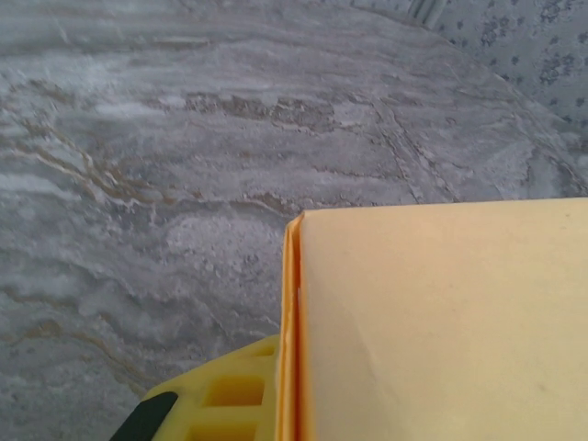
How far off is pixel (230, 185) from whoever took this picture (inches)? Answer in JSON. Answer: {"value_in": 8.1}
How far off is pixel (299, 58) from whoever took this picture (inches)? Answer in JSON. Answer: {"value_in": 13.8}
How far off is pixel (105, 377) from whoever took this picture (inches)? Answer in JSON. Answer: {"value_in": 4.9}
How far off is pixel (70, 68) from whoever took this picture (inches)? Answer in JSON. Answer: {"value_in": 9.1}
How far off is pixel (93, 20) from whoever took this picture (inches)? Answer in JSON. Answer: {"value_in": 11.0}
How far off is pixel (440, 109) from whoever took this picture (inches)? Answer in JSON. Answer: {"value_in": 14.7}
